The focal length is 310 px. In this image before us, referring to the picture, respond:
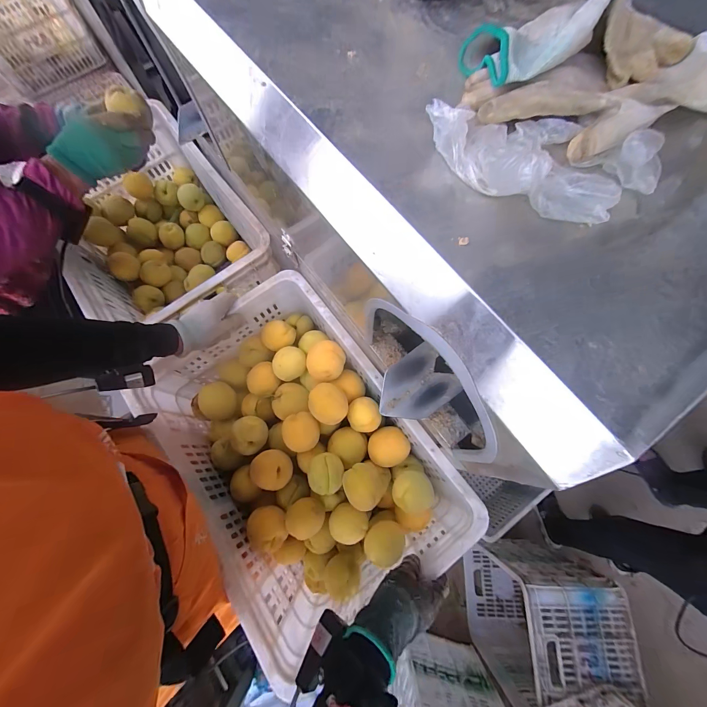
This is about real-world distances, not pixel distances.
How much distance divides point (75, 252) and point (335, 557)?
0.778 metres

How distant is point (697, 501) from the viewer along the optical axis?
1.246 meters

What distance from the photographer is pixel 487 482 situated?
4.022 ft

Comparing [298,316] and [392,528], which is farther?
[298,316]

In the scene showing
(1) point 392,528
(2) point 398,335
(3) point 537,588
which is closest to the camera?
(2) point 398,335

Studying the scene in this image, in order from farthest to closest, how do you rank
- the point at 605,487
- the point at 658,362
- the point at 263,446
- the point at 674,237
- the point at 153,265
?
1. the point at 605,487
2. the point at 153,265
3. the point at 263,446
4. the point at 674,237
5. the point at 658,362

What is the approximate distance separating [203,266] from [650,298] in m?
0.894

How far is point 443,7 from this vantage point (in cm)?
32.8

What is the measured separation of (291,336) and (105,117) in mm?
424

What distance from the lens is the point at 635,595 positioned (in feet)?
5.244

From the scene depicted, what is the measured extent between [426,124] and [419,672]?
1539 mm

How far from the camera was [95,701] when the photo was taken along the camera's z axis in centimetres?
17.7

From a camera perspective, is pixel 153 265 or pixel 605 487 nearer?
pixel 153 265

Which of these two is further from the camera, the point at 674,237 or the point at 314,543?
the point at 314,543

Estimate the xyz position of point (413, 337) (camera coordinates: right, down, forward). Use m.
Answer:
(0.091, -0.025, 0.477)

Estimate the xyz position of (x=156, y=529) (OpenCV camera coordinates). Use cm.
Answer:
(-21.1, 18.8, 33.3)

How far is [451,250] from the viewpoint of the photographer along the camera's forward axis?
0.239m

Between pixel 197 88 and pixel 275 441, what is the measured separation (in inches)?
21.64

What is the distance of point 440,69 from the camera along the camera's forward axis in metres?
0.298

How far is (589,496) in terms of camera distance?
1581mm

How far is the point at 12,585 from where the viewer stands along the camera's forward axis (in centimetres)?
15.8

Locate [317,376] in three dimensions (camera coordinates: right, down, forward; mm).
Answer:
(-66, 42, 572)

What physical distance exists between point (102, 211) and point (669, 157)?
3.419ft
